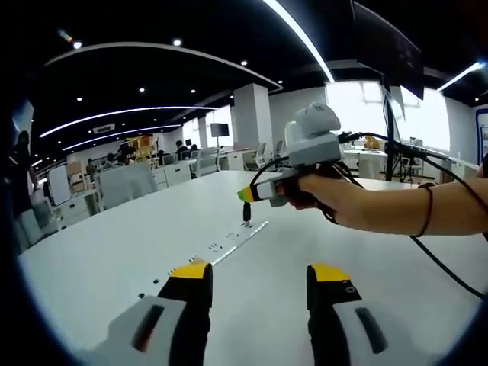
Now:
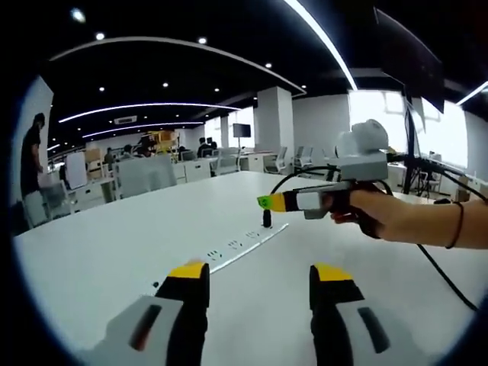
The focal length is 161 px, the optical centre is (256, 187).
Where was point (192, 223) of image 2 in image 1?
[173, 229]
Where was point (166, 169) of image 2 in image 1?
[147, 175]
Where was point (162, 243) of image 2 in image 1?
[145, 252]
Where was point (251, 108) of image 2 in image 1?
[228, 107]
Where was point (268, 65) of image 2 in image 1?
[244, 63]
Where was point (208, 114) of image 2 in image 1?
[185, 116]
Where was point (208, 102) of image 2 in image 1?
[185, 104]
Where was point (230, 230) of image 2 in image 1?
[211, 233]
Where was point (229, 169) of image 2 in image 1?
[210, 170]
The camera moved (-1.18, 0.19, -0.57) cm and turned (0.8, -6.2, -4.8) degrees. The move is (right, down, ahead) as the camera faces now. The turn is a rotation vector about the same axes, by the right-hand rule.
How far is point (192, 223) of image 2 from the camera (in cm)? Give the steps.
In image 1: (173, 229)
Lens distortion: too large to triangulate
Estimated depth ≈ 34.3 cm
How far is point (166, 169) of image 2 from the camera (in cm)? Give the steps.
In image 1: (147, 175)
Lens distortion: too large to triangulate
Estimated depth ≈ 112.1 cm
